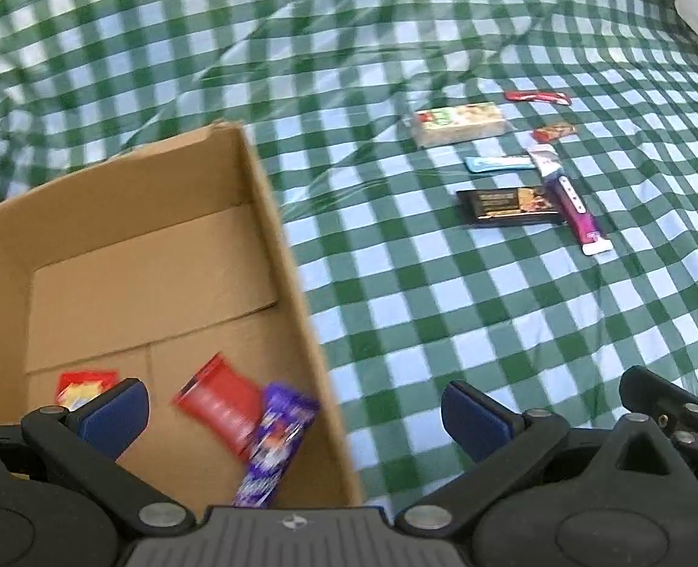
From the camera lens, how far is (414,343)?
38.7cm

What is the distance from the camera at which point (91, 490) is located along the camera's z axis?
6.0cm

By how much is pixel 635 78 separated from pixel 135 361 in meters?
0.816

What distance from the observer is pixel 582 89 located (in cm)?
57.2

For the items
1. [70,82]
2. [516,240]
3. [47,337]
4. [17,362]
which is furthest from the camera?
[70,82]

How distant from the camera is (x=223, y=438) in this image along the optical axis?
0.314 metres

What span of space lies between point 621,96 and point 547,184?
27.4 cm

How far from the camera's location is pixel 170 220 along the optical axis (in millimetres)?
433

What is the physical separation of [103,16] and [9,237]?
1.084 ft

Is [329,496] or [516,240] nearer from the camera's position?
[329,496]

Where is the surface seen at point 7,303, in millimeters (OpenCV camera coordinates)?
(-330, 21, 348)

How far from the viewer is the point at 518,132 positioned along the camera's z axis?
524mm

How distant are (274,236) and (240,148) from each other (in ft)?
0.380

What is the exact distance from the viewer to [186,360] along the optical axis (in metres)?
0.360

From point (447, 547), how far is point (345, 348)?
1.105ft

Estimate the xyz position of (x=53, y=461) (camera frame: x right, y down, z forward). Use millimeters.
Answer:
(-54, 34, 66)

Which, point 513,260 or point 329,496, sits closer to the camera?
point 329,496

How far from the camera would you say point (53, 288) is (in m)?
0.400

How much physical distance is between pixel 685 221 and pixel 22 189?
0.851 metres

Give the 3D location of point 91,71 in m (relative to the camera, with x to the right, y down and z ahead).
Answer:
(-0.349, -0.296, 0.502)

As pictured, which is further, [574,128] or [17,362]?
[574,128]

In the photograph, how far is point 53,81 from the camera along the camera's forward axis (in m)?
0.488

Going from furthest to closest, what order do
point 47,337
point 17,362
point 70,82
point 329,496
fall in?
point 70,82 > point 47,337 > point 17,362 > point 329,496
